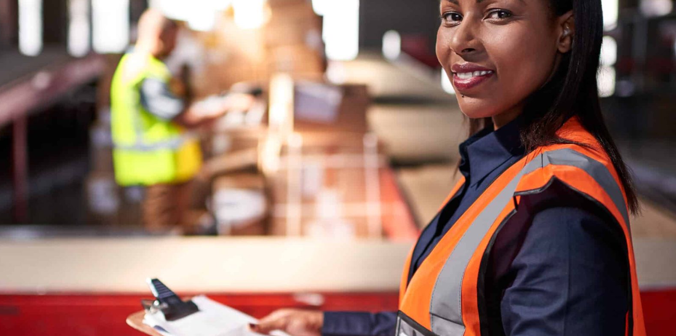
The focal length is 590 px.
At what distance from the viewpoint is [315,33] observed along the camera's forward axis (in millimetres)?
4690

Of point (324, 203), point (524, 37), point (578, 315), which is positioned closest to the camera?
point (578, 315)

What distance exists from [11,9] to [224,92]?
4030 mm

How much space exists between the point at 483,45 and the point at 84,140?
8198 mm

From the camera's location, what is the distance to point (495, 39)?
0.80 metres

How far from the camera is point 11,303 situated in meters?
1.57

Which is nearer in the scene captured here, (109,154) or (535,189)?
(535,189)

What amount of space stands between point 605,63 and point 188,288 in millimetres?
1210

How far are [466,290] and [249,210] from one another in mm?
2967

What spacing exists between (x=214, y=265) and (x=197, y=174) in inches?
103

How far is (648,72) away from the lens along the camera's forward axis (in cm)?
1250

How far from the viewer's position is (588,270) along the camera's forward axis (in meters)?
0.65

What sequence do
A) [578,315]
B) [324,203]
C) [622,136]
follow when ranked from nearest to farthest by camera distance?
[578,315]
[324,203]
[622,136]

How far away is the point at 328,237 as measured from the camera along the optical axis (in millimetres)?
3508

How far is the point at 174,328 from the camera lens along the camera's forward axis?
104cm

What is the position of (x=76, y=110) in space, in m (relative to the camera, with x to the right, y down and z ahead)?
(-3.58, -0.79, 7.98)

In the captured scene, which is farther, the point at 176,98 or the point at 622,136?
the point at 622,136

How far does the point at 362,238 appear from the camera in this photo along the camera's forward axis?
137 inches

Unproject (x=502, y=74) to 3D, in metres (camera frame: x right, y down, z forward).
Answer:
(0.22, -0.13, 0.80)

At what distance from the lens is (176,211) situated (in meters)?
4.19

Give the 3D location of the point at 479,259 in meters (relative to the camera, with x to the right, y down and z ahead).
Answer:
(0.17, 0.11, 0.72)

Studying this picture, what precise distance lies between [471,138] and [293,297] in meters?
0.83

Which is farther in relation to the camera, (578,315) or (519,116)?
(519,116)
